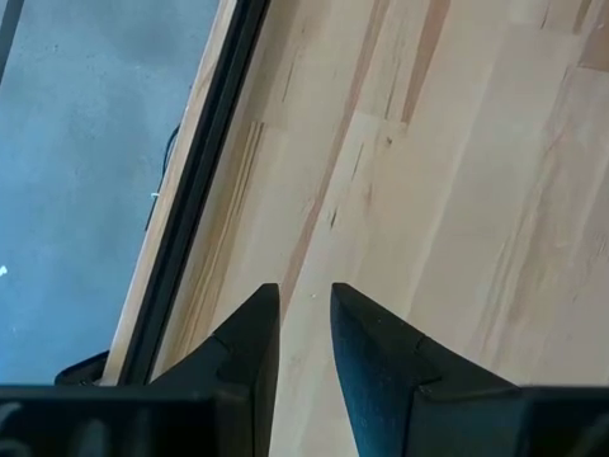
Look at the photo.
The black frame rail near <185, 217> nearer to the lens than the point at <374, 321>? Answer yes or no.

No.

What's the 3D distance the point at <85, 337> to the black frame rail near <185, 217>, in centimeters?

The distance is about 127.1 centimeters.

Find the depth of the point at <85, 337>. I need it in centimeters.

Depth: 136.1 centimeters.

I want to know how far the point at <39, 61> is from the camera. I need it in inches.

57.2 inches from the camera.

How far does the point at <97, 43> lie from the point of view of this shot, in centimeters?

About 141.1 centimeters.

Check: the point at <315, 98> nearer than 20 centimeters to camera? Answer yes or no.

No.

